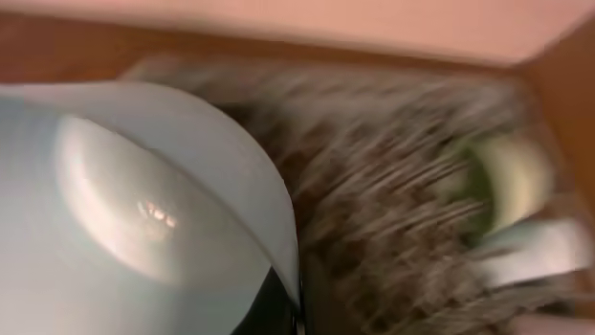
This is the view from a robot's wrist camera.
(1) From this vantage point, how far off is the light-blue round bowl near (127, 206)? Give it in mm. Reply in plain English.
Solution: Looking through the camera, the light-blue round bowl near (127, 206) is about 125 millimetres away.
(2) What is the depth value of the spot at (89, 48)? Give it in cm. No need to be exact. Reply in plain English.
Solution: Measured from the camera, the spot at (89, 48) is 38 centimetres away.
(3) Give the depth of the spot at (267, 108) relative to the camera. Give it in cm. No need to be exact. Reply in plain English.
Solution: Along the camera's viewing axis, the spot at (267, 108) is 40 centimetres out.
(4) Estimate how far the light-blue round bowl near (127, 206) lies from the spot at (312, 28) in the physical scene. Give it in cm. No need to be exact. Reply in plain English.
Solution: The distance of the spot at (312, 28) from the light-blue round bowl near (127, 206) is about 41 centimetres.
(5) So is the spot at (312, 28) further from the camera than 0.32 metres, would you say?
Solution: yes
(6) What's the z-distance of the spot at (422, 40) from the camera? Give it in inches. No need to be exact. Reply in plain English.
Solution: Measured from the camera, the spot at (422, 40) is 21 inches away.
